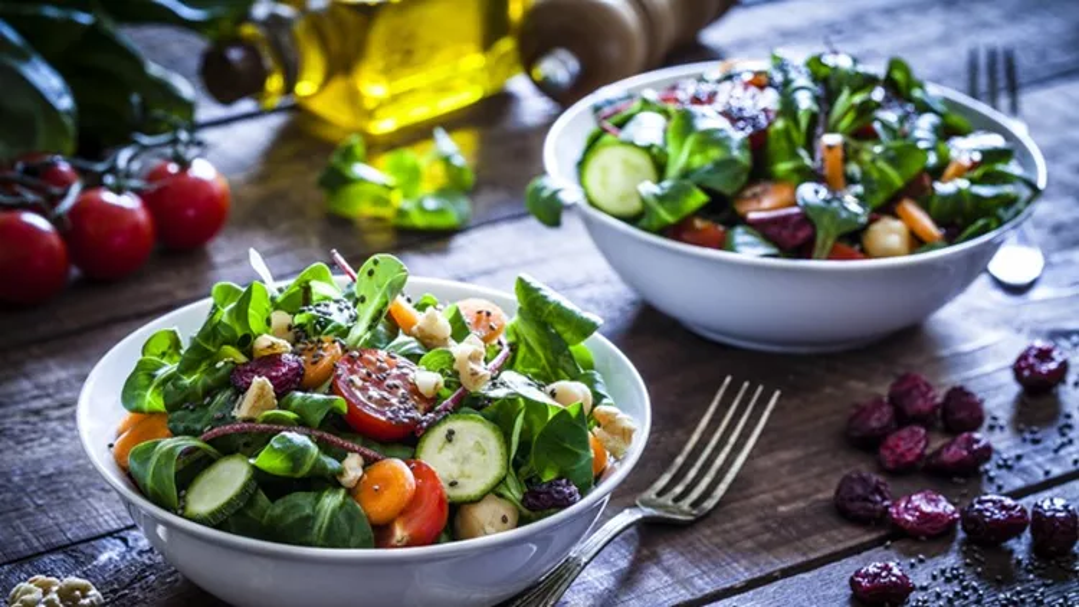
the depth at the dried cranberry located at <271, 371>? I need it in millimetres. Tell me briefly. I'd say 627 millimeters.
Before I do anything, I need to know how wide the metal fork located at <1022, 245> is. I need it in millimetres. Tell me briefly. Best guess: 24 millimeters.
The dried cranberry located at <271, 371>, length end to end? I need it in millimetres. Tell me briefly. 19 millimeters.
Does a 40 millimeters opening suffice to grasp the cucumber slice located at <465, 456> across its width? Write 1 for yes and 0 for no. 1
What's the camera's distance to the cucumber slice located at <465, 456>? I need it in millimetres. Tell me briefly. Depth: 620 millimeters.
